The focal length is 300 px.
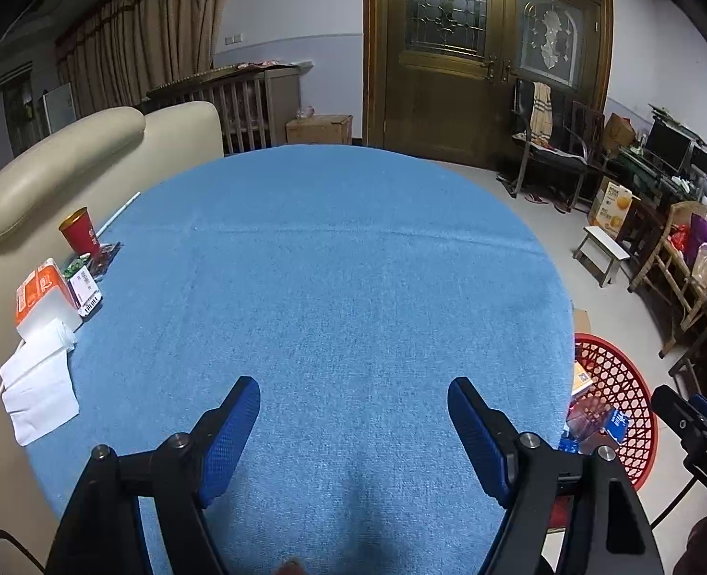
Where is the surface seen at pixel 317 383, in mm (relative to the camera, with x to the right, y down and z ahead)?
(-29, 77, 229)

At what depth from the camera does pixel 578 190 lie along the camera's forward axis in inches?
69.29

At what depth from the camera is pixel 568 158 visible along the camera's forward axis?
1579 millimetres

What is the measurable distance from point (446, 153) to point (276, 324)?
2.657 m

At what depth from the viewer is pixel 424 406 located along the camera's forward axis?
213 mm

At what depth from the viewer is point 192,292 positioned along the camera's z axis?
0.307 m

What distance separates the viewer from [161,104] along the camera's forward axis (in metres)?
1.677

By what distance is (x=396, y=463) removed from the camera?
0.180 metres

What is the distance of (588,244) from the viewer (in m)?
1.310

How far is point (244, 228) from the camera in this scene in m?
0.407

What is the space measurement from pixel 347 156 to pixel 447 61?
2.132 metres

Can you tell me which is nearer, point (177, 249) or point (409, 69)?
point (177, 249)

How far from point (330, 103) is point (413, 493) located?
2.733m

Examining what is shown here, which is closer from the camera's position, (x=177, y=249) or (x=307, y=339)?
(x=307, y=339)

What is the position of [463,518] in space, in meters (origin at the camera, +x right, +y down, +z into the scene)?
(0.076, 0.155, 0.145)

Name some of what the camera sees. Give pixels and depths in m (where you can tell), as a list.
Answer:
- orange-and-white packet (41, 293)
- basket (612, 401)
- small box (86, 293)
- beige sofa (65, 161)
- red cup (81, 231)
- bare blue cloth (353, 272): 0.332 m

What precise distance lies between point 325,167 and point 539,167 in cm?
251.7

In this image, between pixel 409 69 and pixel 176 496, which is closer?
pixel 176 496
